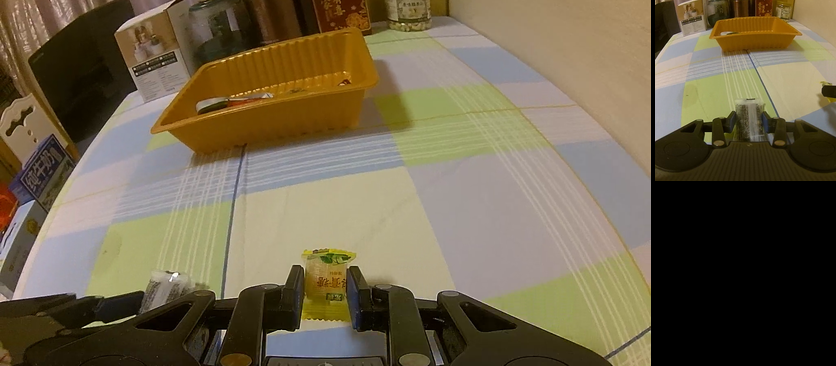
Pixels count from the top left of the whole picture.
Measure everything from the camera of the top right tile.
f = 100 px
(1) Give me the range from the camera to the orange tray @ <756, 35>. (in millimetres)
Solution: Roughly 248 mm.
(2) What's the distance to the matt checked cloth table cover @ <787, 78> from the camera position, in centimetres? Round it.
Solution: Its depth is about 22 cm.
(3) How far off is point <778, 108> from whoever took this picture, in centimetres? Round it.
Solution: About 18 cm from the camera.
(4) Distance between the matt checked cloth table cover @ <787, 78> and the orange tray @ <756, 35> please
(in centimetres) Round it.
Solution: Roughly 14 cm in a straight line.
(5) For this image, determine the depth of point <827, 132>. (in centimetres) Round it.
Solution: Roughly 14 cm from the viewpoint.
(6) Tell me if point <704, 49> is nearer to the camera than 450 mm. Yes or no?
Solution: Yes.
